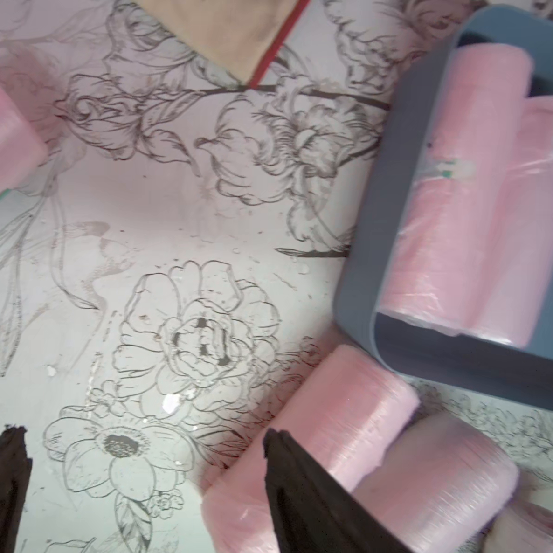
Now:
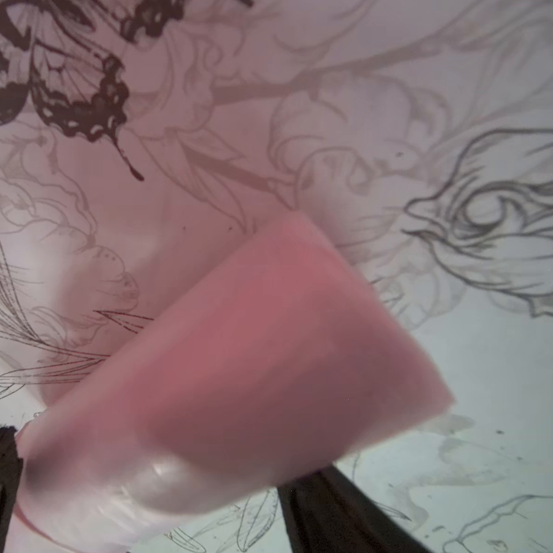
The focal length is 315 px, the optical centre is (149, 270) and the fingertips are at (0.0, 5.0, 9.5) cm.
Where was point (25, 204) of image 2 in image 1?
out of view
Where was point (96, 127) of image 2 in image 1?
out of view
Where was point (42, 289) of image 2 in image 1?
out of view
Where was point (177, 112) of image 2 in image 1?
out of view
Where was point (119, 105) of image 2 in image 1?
out of view
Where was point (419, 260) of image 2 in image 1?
[65, 130]
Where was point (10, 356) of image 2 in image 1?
out of view
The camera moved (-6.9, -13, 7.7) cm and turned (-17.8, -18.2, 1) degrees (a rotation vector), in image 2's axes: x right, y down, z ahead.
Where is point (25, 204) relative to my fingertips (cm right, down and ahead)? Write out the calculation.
Match in image 1: out of view, so can't triangulate
Depth by eye ~ 10.3 cm
Right of the camera ~ -4.0 cm
Down from the camera ~ -2.0 cm
Offset = (right, down, depth) - fingertips = (-4.0, -2.0, 10.3) - (0.0, 5.0, 9.5) = (-4.0, -7.0, 0.8) cm
Between the fingers? no
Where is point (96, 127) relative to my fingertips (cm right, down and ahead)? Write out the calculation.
Match in image 1: out of view, so can't triangulate
Depth by eye ~ 8.9 cm
Right of the camera ~ -1.5 cm
Down from the camera ~ -3.8 cm
Offset = (right, down, depth) - fingertips = (-1.5, -3.8, 8.9) - (0.0, 5.0, 9.5) = (-1.5, -8.8, -0.6) cm
Between the fingers? no
